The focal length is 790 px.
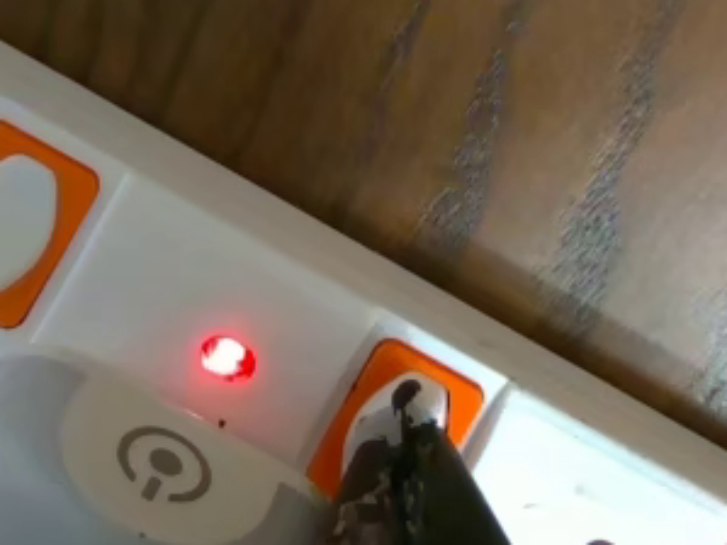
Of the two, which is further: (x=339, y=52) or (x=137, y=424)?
(x=339, y=52)

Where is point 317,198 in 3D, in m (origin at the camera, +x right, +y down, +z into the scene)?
(-0.007, -0.011, 0.112)

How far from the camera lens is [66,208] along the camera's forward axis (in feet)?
0.30

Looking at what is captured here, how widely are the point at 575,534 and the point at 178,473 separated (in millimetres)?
54

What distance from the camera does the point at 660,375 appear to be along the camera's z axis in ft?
0.38

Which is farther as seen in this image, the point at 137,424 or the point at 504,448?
the point at 504,448

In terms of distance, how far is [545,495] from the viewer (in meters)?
0.10

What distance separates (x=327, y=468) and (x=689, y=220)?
59 millimetres

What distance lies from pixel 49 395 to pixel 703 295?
0.09 meters

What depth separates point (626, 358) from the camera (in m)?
0.12

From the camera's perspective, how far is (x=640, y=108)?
4.08 inches

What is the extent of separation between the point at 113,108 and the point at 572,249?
6.6cm

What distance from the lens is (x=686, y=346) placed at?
0.378 feet

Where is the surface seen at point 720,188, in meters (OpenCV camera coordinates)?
(0.049, -0.012, 0.106)

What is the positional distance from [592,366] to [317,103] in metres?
0.06

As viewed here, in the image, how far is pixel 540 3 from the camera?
10.0 cm

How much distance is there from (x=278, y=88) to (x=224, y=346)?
36mm

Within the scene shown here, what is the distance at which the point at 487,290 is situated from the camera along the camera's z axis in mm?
115

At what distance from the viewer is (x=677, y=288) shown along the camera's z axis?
112 millimetres

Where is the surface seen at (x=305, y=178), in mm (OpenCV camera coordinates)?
(-8, -13, 111)
